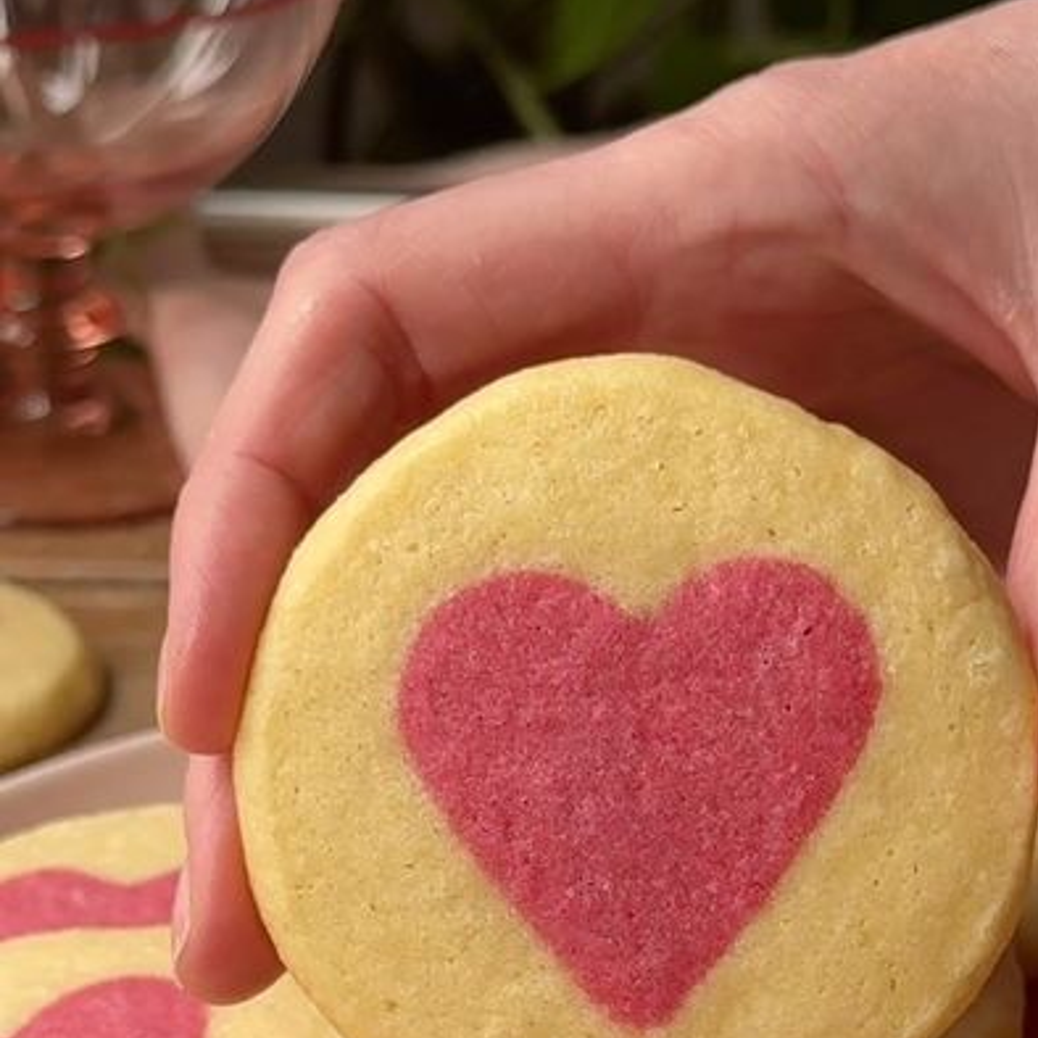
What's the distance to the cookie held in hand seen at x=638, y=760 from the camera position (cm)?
about 36.7 cm
